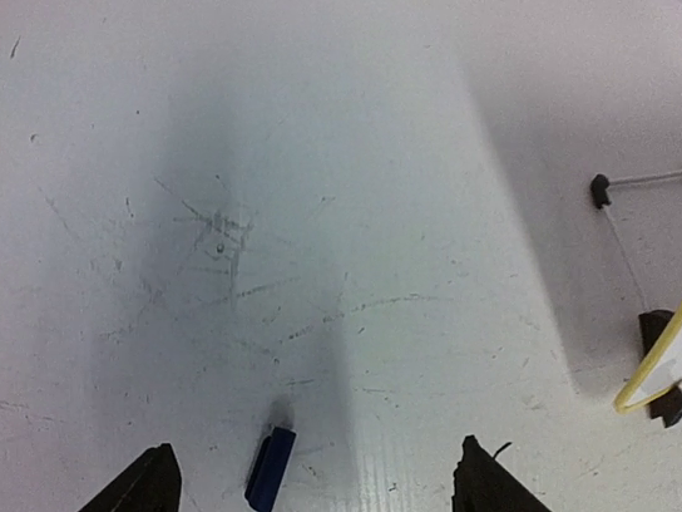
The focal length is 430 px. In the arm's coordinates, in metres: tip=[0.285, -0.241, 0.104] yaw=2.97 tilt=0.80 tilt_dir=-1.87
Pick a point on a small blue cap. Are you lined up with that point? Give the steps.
Small blue cap: pixel (270, 469)
Where the gripper would land if lowered vertically: (292, 437)
Gap right in the image ≈ -0.010 m
Gap up in the image ≈ -0.016 m
Image right, in the arm's axes = (cos(yaw), sin(yaw)) = (cos(2.97), sin(2.97)) = (-0.985, 0.171)
Image up, in the arm's axes = (-sin(yaw), cos(yaw)) = (-0.171, -0.985)
Move = gap right × image right + gap up × image up = -0.010 × (-0.985, 0.171) + (-0.016) × (-0.171, -0.985) = (0.013, 0.014) m
Target = tip + move = (0.285, -0.241) + (0.013, 0.014) = (0.298, -0.227) m
Distance to move = √(0.013² + 0.014²) = 0.019 m
Lined up (within 0.02 m)? 0.019 < 0.02, so yes
